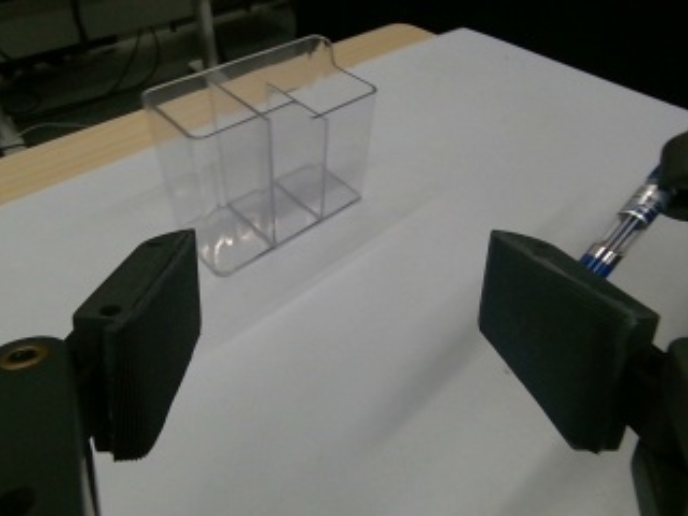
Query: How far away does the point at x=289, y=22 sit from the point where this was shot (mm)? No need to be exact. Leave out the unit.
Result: 2165
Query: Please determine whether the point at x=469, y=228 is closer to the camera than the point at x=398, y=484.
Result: Nope
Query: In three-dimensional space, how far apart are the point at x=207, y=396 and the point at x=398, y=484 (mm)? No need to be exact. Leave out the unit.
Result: 103
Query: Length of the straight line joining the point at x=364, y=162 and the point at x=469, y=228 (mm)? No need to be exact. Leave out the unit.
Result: 88
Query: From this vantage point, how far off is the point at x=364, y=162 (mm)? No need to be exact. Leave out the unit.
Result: 327
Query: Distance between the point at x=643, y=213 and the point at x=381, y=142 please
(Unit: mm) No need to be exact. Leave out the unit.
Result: 249
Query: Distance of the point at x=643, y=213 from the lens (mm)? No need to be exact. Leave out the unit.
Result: 185
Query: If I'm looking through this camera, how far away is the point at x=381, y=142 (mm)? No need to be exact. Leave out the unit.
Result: 405
